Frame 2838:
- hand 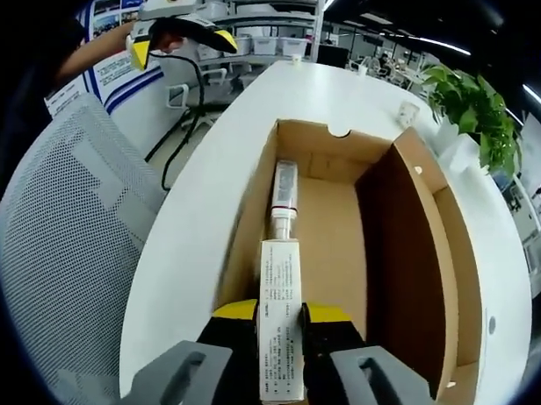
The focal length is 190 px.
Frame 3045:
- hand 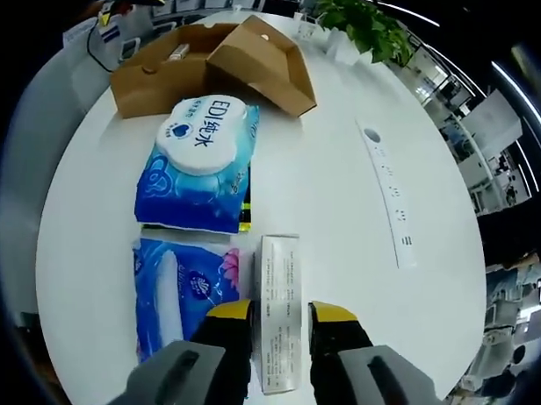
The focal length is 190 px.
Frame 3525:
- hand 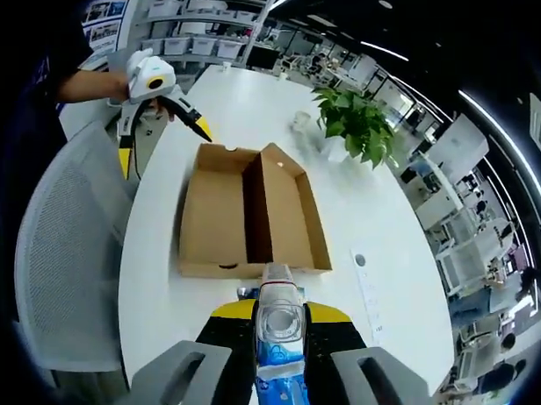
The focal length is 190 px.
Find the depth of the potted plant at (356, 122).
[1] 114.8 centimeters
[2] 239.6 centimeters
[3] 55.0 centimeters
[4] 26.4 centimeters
3
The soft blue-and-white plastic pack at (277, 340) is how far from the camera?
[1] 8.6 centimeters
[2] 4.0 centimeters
1
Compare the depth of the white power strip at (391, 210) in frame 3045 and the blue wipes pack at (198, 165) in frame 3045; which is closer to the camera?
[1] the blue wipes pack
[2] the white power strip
1
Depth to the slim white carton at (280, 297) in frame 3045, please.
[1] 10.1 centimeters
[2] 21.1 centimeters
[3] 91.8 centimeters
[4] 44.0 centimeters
1
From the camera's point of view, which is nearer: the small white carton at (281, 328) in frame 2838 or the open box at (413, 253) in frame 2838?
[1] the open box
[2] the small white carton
2
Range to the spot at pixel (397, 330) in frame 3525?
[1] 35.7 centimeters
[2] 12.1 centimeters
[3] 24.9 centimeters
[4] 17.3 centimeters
1
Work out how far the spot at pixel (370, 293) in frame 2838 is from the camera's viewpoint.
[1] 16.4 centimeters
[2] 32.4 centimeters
1
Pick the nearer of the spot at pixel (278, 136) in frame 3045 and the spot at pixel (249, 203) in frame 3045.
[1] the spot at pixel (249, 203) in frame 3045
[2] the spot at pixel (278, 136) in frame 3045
1
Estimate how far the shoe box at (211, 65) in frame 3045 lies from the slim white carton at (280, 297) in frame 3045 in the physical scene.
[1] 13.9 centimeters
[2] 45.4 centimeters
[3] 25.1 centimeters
3
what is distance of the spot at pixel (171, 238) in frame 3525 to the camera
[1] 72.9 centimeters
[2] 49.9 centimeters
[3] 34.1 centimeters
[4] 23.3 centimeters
3
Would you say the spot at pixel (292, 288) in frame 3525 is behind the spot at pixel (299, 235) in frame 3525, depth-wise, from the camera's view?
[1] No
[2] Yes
1
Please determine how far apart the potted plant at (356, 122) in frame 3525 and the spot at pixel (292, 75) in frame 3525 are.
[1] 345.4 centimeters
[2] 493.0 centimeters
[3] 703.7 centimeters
2
